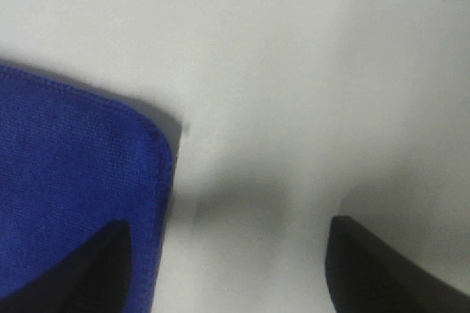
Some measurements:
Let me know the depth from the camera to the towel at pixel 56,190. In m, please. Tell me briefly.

0.147 m from the camera.

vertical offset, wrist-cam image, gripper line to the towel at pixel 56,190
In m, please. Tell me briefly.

Roughly 0.004 m up.

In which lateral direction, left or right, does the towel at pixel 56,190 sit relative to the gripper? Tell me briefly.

Confirmed: left.

